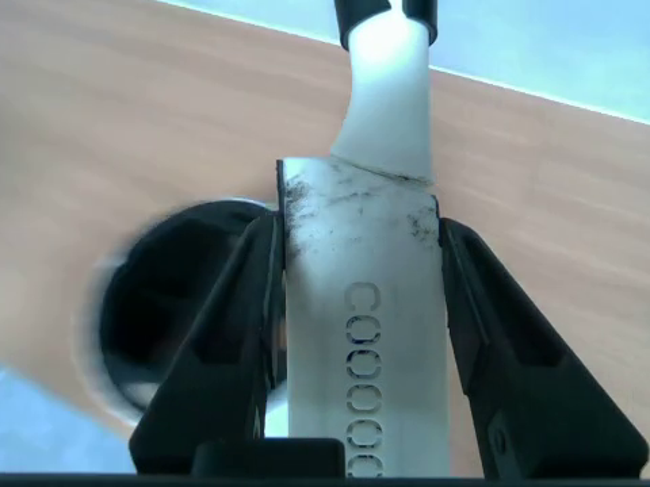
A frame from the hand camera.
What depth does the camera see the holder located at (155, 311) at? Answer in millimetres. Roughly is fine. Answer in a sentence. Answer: It's 270 mm away.
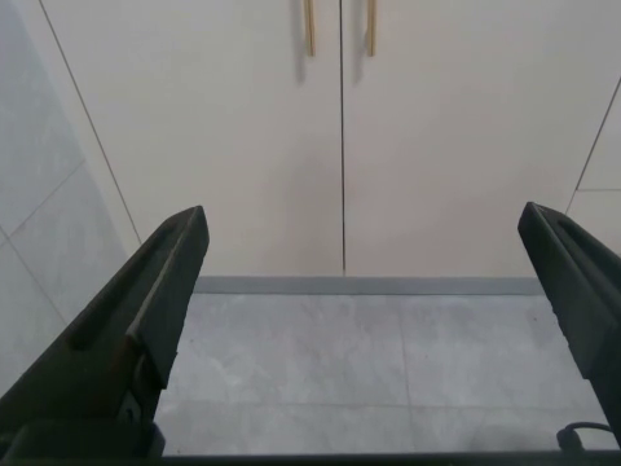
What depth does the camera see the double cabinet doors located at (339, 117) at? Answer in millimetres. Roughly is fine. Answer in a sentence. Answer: It's 687 mm away.
